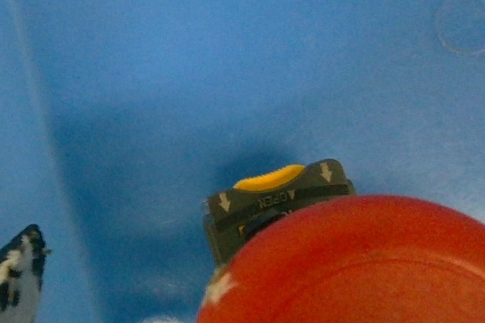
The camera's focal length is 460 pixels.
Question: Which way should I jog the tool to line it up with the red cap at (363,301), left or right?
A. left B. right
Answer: B.

